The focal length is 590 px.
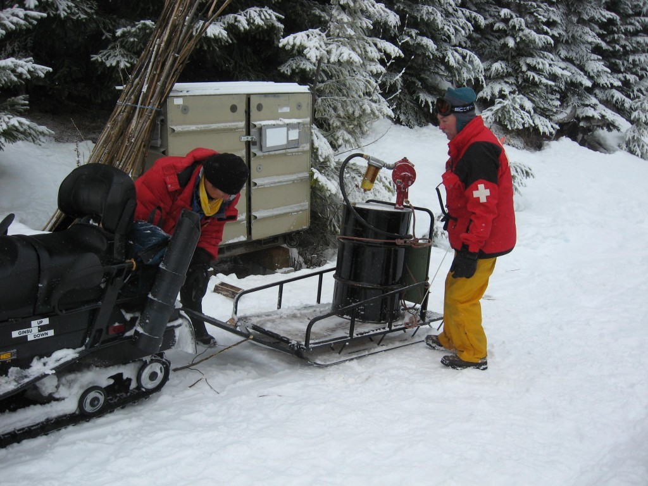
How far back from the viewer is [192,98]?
632 centimetres

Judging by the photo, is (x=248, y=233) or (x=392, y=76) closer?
(x=248, y=233)

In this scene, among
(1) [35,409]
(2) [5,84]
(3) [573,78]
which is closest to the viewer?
(1) [35,409]

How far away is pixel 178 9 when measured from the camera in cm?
651

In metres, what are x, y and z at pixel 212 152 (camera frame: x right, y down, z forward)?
(-0.77, -0.63, 4.08)

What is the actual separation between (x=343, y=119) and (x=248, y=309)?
3890 millimetres

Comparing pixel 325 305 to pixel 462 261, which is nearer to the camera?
pixel 462 261

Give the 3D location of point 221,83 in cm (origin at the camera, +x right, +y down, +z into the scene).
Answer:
(-121, -187, 694)

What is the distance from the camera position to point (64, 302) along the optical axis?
324cm

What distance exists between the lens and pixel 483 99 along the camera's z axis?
14289mm

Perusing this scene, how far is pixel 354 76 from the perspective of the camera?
8516 mm

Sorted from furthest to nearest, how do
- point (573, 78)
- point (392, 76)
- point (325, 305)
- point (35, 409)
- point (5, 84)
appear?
point (573, 78)
point (392, 76)
point (5, 84)
point (325, 305)
point (35, 409)

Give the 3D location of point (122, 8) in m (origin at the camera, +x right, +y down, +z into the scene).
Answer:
(-3.15, -3.66, 9.24)

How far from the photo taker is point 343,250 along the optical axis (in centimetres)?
492

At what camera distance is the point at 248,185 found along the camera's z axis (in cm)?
704

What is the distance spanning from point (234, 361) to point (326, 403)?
100cm

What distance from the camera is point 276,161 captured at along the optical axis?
23.8ft

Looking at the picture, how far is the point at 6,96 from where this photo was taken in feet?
32.0

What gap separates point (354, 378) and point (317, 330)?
0.74 metres

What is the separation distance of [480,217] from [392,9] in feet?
28.2

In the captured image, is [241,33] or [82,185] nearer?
[82,185]

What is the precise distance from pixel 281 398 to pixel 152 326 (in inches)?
38.9

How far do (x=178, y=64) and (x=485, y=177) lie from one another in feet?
12.4
